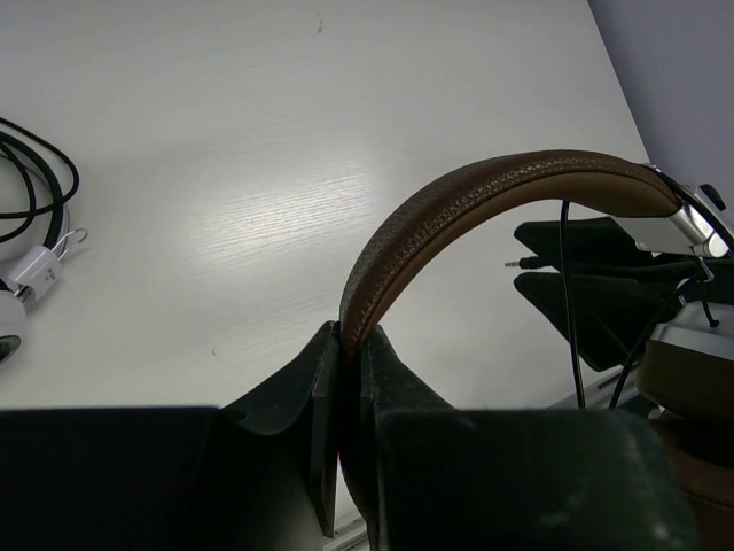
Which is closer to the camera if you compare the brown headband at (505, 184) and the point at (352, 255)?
The closer one is the brown headband at (505, 184).
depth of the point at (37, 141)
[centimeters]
That's 39.4cm.
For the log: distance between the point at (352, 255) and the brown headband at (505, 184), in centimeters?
Around 36.3cm.
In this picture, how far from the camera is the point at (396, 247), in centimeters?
It's about 12.2cm away.
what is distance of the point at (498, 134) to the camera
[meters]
Roughly 0.580m.
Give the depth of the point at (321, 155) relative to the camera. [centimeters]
Depth: 48.9cm.
